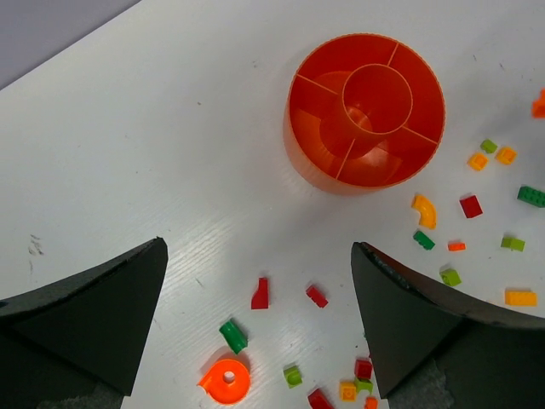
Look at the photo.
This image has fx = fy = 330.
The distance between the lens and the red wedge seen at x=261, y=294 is 36.5 cm.
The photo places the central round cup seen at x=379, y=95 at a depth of 32.2 cm.
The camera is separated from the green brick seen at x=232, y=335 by 35.9 cm.
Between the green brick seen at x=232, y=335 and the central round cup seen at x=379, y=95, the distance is 29.0 cm.
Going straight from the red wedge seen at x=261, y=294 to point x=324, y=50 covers 25.6 cm.
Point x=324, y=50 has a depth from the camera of 31.3 cm.
